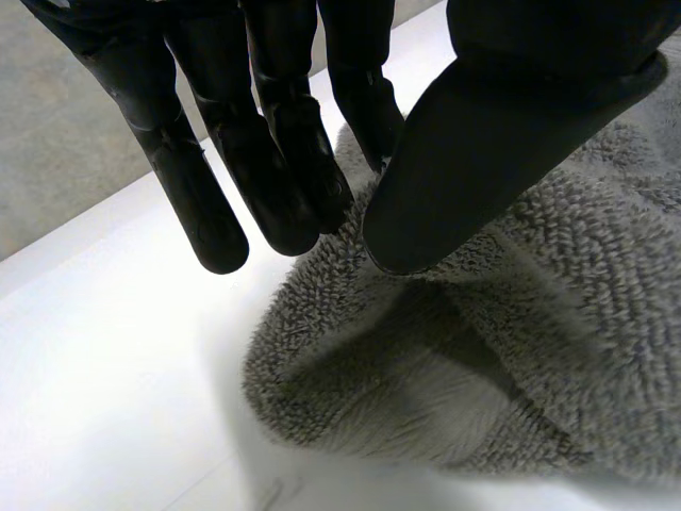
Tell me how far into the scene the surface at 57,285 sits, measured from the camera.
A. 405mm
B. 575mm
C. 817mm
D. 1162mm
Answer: A
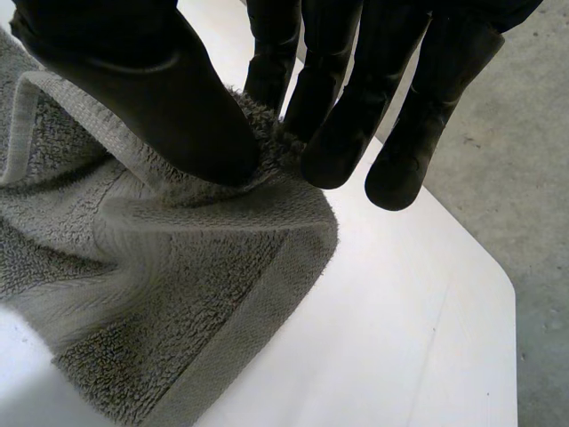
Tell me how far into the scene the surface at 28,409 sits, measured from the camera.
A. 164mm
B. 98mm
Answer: A
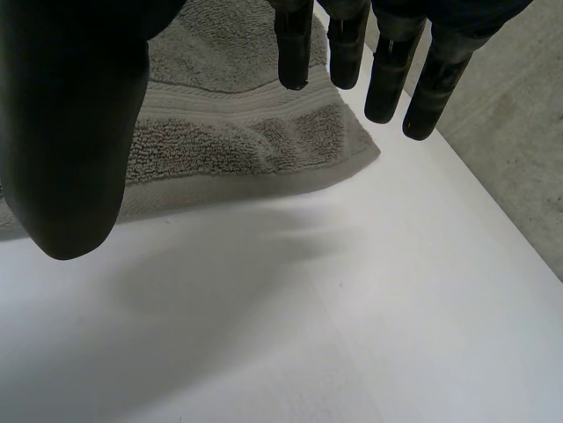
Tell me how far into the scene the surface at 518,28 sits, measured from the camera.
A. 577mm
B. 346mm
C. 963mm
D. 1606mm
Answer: A
